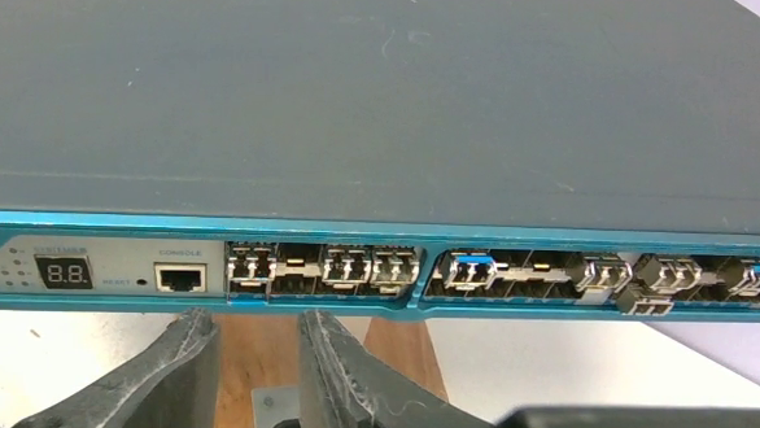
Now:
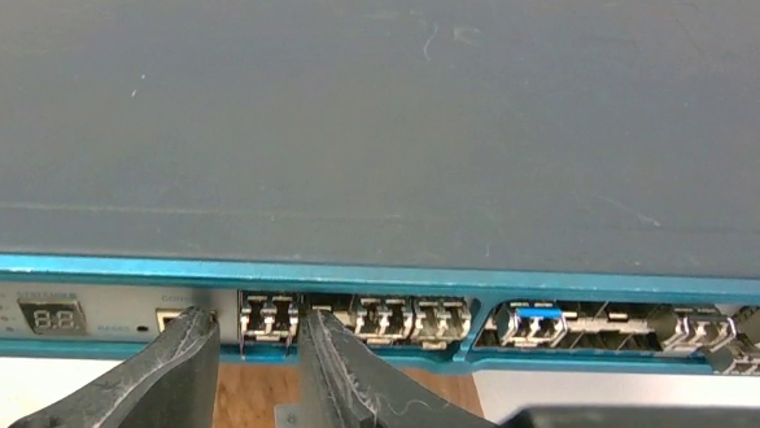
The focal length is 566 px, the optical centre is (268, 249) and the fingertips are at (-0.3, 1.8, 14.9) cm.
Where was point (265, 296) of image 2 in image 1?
[248, 247]
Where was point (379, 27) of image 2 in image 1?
[344, 30]
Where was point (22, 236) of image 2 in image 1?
[41, 197]
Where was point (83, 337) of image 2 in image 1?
[90, 291]
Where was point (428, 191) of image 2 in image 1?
[384, 163]
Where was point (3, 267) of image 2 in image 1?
[25, 222]
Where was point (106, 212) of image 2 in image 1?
[112, 178]
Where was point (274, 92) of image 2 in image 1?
[253, 83]
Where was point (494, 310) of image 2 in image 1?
[439, 259]
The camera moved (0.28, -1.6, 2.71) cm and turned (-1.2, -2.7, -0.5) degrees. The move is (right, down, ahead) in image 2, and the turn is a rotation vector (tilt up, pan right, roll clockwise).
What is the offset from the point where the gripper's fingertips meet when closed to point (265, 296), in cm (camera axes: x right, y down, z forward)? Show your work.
Same point in image 1: (248, 247)
Lens distortion: small
With the camera's turn undone = (248, 247) rotated by (1.2, 2.7, 0.5) degrees = (275, 235)
Parallax in y = 235 − 296 = -61 px
Pixels from centre = 235 − 249 = -14 px
Depth = (focal length × move down − pixels from centre × move ahead) ÷ parallax = (566 × (-1.6) − (-14) × 2.71) ÷ (-61) = (-905.6 − (-37.94)) ÷ (-61) = -867.66 ÷ (-61) = 14.2 cm
Right of the camera = (x − centre x) × depth ÷ focal length = (265 − 268) × 14.2 ÷ 566 = -0.1 cm
Down from the camera = (y − centre y) × depth ÷ focal length = (296 − 249) × 14.2 ÷ 566 = 1.2 cm
From the fingertips = (right, down, depth) − fingertips = (-0.1, 1.2, 14.2) − (-0.3, 1.8, 14.9) = (0.2, -0.6, -0.7) cm
Is that point where the fingertips would close? yes
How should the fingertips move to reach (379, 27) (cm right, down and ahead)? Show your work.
Same point in image 1: (344, 30)
Lens distortion: small
With the camera's turn undone = (344, 30) rotated by (1.2, 2.7, 0.5) degrees = (374, 15)
Parallax in y = 15 − 27 = -12 px
Pixels from centre = 15 − 249 = -234 px
Depth = (focal length × move down − pixels from centre × move ahead) ÷ parallax = (566 × (-1.6) − (-234) × 2.71) ÷ (-12) = (-905.6 − (-634.14)) ÷ (-12) = -271.46 ÷ (-12) = 22.6 cm
Right of the camera = (x − centre x) × depth ÷ focal length = (379 − 268) × 22.6 ÷ 566 = 4.4 cm
Down from the camera = (y − centre y) × depth ÷ focal length = (27 − 249) × 22.6 ÷ 566 = -8.9 cm
From the fingertips = (right, down, depth) − fingertips = (4.4, -8.9, 22.6) − (-0.3, 1.8, 14.9) = (4.7, -10.7, 7.7) cm
Is that point where the fingertips would close? no
